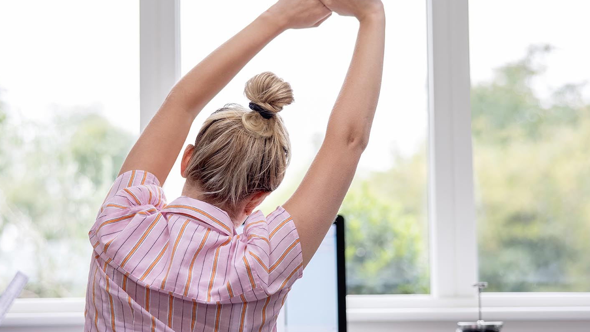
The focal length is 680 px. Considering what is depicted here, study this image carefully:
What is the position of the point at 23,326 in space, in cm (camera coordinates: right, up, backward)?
(-77, -46, -188)

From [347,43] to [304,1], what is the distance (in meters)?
1.04

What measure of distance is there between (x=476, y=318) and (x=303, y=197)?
123 centimetres

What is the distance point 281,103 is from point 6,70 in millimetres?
1497

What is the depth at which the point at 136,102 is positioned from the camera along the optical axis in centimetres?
214

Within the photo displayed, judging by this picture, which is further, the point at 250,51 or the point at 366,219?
the point at 366,219

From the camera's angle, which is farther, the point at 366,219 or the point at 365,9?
the point at 366,219

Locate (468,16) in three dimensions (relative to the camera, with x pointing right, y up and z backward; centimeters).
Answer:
(53, 46, -213)

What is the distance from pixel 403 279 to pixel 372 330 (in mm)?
241

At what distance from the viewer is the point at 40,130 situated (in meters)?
2.12

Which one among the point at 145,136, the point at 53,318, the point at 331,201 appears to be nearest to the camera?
the point at 331,201

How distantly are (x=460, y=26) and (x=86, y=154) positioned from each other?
4.05ft

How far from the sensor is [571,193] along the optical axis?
2.13 metres

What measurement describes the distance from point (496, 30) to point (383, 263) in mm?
817

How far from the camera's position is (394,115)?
214cm

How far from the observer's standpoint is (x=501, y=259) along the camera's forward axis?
6.92 feet

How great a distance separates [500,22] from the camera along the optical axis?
2188 millimetres

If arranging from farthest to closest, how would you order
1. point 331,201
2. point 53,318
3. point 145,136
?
point 53,318, point 145,136, point 331,201

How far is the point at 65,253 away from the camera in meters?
2.08

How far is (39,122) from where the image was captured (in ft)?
6.98

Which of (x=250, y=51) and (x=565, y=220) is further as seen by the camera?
(x=565, y=220)

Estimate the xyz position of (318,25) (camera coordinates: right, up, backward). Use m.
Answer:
(0.04, 0.24, -1.18)

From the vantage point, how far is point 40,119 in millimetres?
2128
